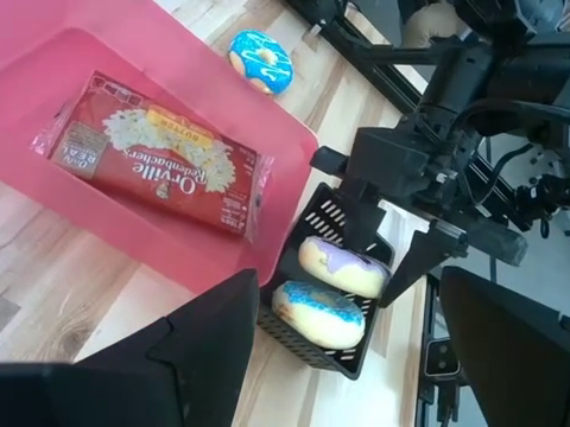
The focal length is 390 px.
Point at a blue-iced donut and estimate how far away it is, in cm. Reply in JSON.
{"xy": [260, 59], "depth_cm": 45.4}
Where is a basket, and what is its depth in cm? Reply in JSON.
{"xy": [321, 221], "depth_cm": 39.7}
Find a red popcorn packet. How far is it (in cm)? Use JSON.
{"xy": [149, 155], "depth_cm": 32.0}
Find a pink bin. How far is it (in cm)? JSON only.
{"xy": [23, 48], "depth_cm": 30.1}
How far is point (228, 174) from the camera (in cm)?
36.7
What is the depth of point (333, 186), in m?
0.48
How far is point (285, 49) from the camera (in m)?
0.55
